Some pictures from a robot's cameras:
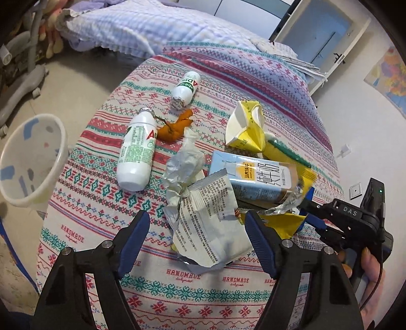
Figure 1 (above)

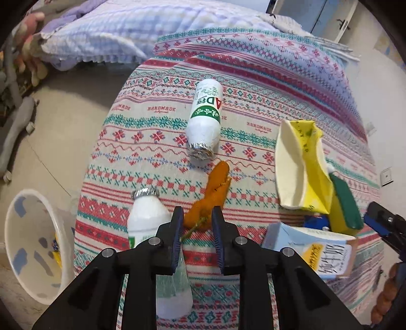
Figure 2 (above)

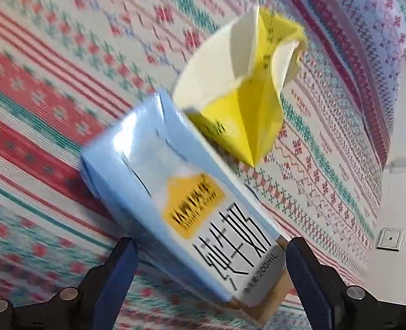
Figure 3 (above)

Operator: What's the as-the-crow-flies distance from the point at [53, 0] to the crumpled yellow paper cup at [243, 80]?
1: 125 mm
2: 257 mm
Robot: 1
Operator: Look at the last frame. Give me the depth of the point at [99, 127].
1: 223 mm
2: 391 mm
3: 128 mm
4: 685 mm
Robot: 3
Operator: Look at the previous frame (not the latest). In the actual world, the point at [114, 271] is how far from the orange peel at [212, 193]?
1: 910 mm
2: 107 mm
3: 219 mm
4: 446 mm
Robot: 2
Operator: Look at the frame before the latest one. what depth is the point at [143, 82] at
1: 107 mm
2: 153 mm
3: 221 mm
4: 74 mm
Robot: 3
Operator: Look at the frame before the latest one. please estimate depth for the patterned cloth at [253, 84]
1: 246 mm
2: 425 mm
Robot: 1
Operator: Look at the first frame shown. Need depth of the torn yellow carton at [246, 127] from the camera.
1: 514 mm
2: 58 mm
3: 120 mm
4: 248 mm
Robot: 4
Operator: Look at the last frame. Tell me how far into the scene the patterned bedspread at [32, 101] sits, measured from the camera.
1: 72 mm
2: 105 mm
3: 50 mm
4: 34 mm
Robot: 2
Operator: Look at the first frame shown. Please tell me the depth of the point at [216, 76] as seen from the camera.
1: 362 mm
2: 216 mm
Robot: 1
